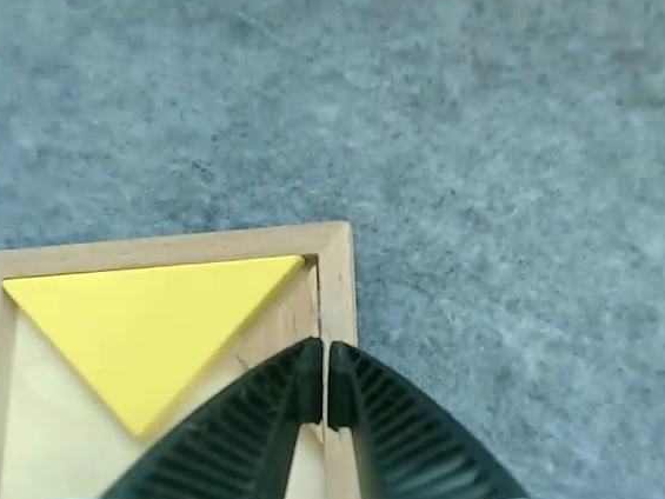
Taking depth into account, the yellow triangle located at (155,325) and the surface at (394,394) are 8.3 centimeters apart.
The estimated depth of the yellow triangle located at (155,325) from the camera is 15.7 centimeters.
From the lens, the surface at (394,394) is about 10.4 centimeters away.
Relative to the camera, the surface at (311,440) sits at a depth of 14.7 centimeters.
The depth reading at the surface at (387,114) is 16.9 centimeters.
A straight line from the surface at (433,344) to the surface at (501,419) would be 2.7 centimeters long.
